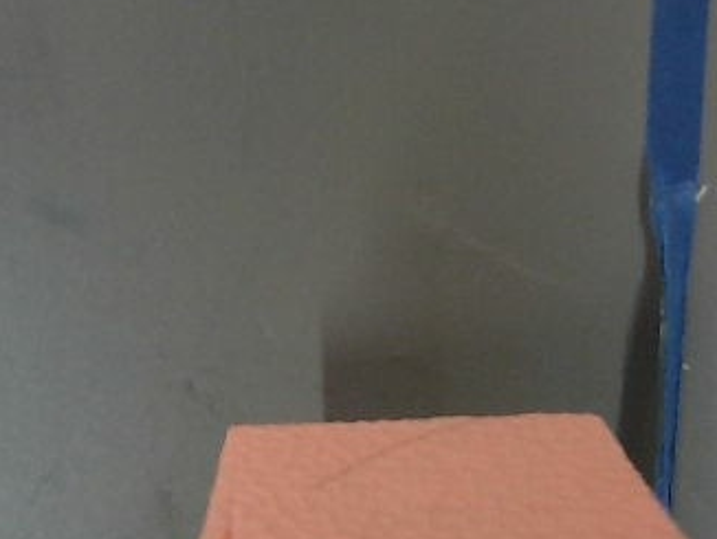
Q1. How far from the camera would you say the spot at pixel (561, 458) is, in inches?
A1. Around 5.5 in

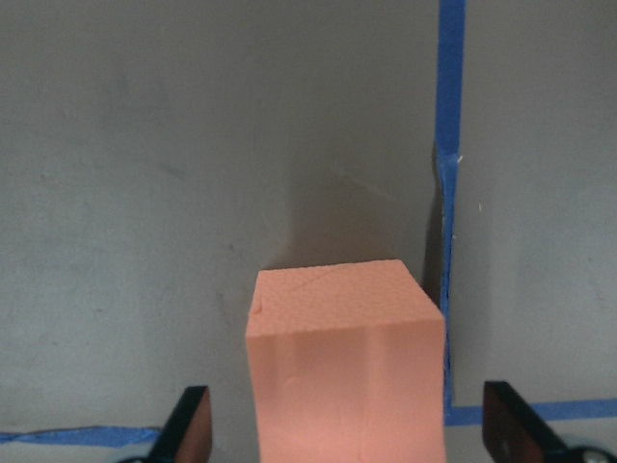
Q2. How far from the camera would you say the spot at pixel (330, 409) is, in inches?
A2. Around 5.2 in

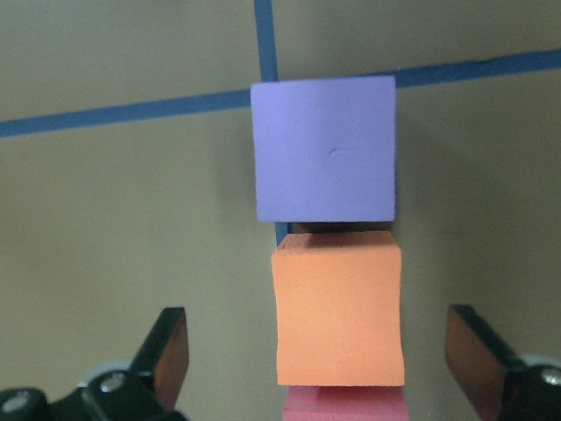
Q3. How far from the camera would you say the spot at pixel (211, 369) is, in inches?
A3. Around 10.6 in

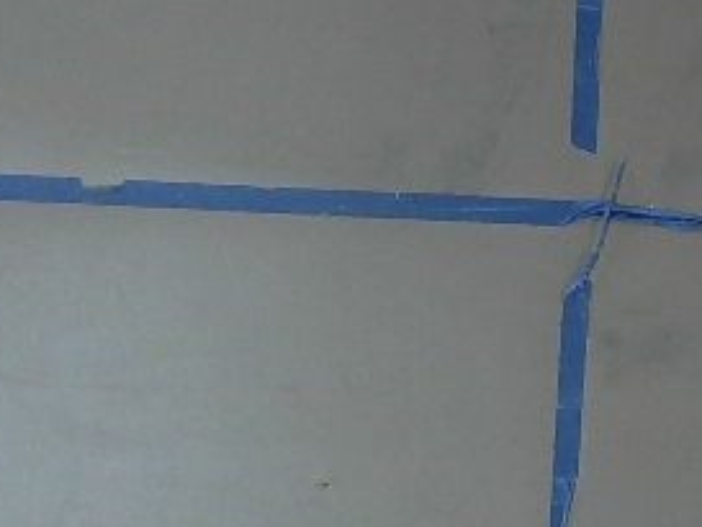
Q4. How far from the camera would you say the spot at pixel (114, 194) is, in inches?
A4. Around 18.4 in

